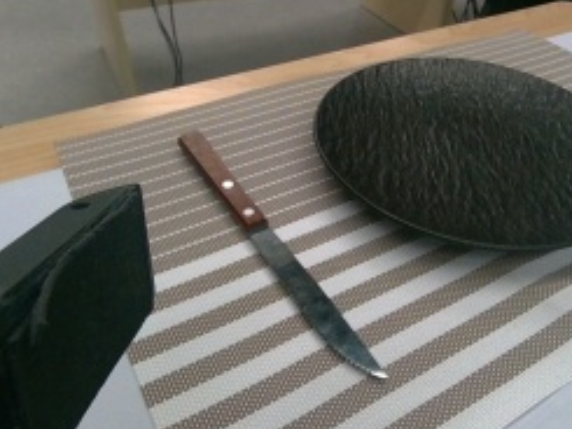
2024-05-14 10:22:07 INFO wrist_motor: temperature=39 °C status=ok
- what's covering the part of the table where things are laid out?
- a striped woven placemat
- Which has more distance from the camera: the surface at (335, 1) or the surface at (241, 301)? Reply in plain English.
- Of the surface at (241, 301) and the surface at (335, 1), the camera is farther from the surface at (335, 1).
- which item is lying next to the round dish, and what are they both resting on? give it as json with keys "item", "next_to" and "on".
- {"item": "knife", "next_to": "plate", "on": "placemat"}
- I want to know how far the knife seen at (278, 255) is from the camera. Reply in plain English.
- The distance from the camera to the knife seen at (278, 255) is 0.270 meters.
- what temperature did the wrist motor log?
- the wrist motor logged a temperature of 39 °c.
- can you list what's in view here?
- there's a wooden-handled knife, a dark textured plate, a striped placemat on a table, a black gripper part at the left edge and some cables in the background.
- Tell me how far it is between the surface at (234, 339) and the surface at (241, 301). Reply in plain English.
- Between the surface at (234, 339) and the surface at (241, 301), the distance is 0.021 meters.
